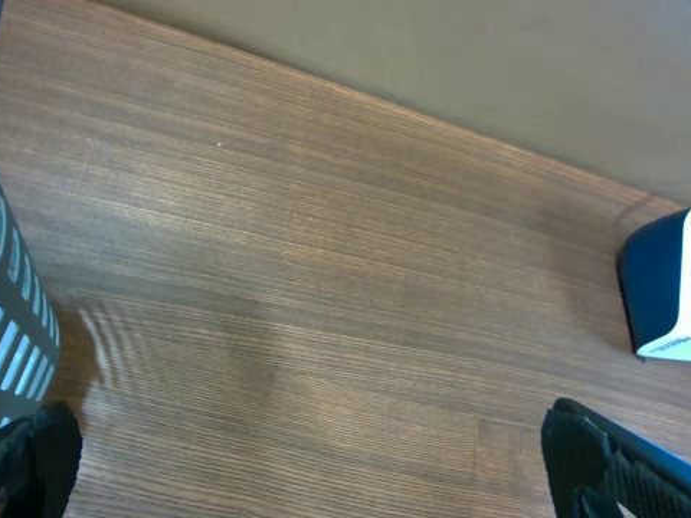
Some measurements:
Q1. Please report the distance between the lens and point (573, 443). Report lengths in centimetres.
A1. 8.8 cm

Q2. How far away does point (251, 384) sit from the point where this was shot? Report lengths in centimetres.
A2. 32.7 cm

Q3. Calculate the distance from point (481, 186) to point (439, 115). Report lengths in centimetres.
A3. 8.5 cm

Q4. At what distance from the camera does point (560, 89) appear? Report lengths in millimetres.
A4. 429 mm

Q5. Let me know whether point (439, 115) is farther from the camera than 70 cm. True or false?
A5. False

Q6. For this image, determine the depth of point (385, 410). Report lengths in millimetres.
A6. 349 mm

